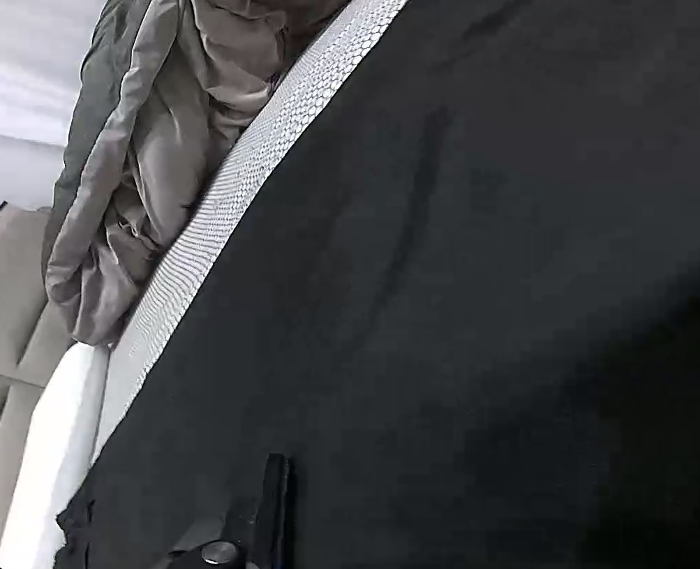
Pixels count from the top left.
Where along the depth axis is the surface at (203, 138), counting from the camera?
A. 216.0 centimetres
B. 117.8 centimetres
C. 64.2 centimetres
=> C. 64.2 centimetres
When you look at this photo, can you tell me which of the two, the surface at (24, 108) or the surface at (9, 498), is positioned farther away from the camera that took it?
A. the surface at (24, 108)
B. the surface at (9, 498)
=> A. the surface at (24, 108)
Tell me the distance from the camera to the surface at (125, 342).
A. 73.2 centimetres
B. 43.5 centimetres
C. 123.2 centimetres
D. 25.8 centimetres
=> A. 73.2 centimetres
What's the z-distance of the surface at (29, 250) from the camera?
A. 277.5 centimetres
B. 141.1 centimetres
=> B. 141.1 centimetres
